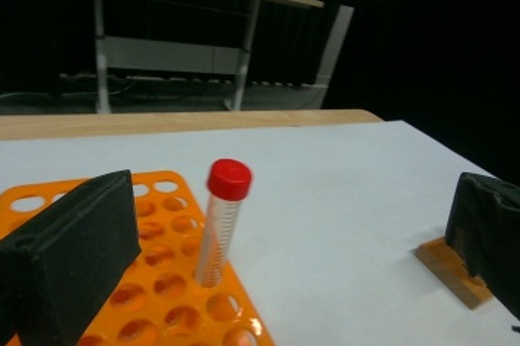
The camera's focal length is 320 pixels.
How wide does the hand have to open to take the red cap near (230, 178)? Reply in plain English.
A grasp on the red cap near (230, 178) requires a jaw opening of about 0.7 in.
